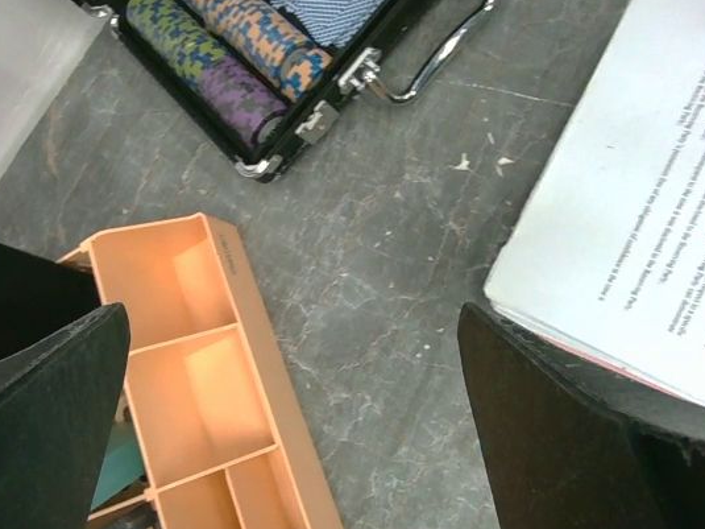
Query: Estimate the straight-line distance from the gripper tips to the peach file rack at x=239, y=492. In millimetres, please. Format: JSON
Result: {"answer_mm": 229}
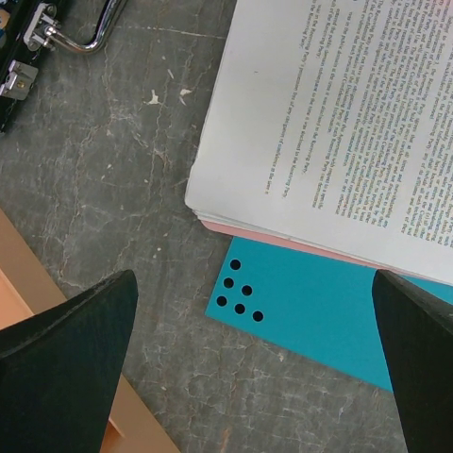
Query: Estimate the straight-line distance from the gripper tips to the blue folder. In millimetres, please. Format: JSON
Result: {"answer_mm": 161}
